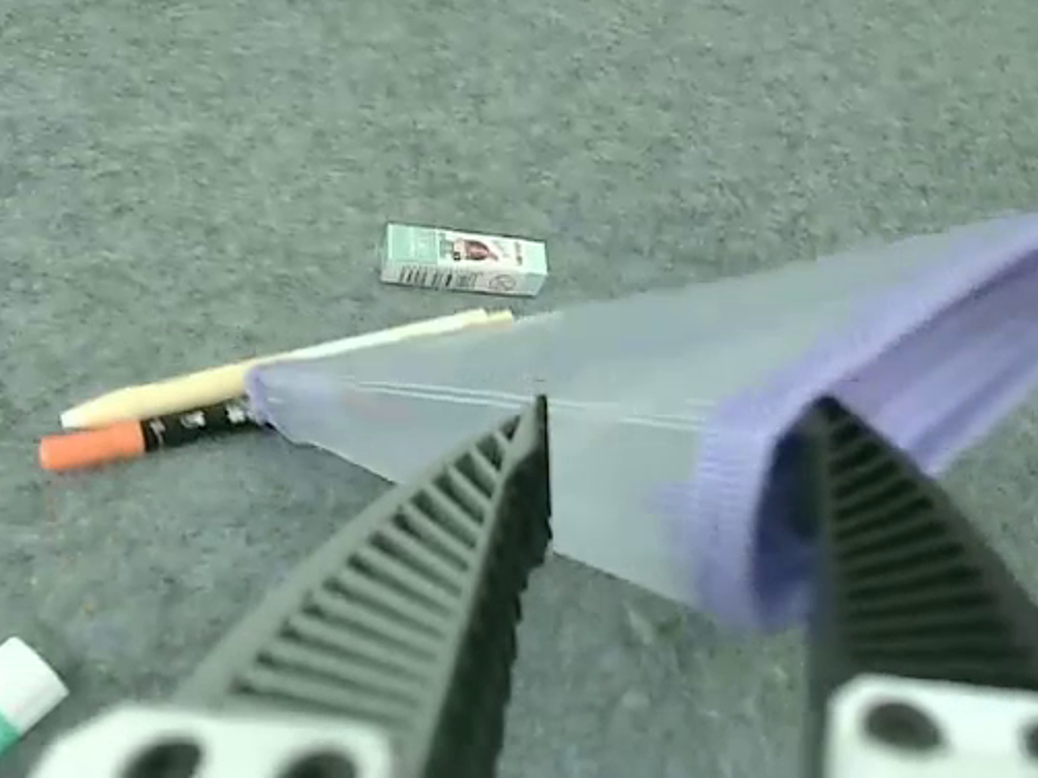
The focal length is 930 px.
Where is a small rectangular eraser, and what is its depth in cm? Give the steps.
Position in the image: (463, 261)
Edge pixels: (383, 252), (547, 270)
Apparent span = √((547 - 383)² + (270 - 252)²) = 165 px
True span ≈ 6.0 cm
Depth = focal length · true span / apparent span = 930 · 6.0 / 165 = 33.8 cm
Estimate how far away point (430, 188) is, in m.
0.37
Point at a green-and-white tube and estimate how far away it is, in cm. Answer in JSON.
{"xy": [1, 696], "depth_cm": 21.1}
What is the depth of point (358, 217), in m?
0.35
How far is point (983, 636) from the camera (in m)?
0.08
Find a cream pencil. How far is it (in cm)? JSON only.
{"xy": [188, 391], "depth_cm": 28.4}
